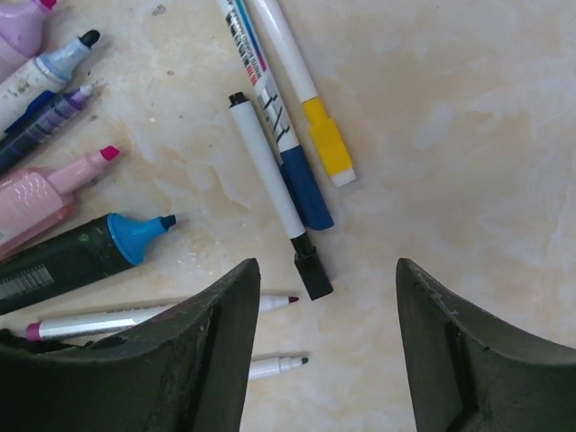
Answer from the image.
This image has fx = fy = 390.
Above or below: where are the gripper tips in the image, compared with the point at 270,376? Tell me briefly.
In the image, the gripper tips are above the point at 270,376.
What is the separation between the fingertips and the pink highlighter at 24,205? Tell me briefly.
Roughly 5.5 inches.
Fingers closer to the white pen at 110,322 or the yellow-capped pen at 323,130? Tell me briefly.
I'd say the yellow-capped pen.
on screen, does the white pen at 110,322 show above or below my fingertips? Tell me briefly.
In the photo, the white pen at 110,322 is below the fingertips.
